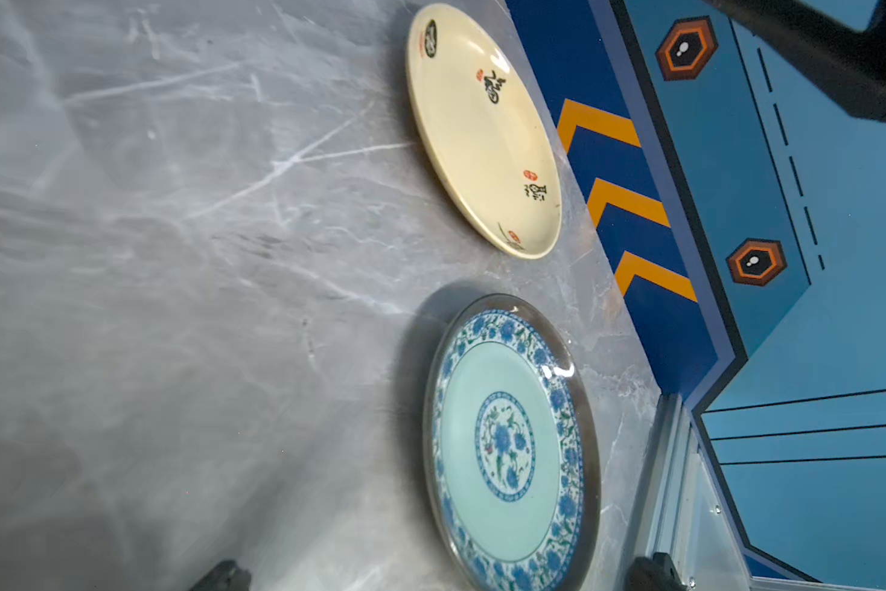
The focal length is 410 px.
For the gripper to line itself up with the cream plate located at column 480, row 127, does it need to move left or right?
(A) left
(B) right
B
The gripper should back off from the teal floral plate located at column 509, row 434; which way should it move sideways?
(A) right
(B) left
B
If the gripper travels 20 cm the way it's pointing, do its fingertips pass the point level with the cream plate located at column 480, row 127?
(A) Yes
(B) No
B
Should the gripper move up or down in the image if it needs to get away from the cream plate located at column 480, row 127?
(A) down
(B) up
A
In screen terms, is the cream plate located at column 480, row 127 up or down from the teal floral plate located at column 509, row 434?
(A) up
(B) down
A
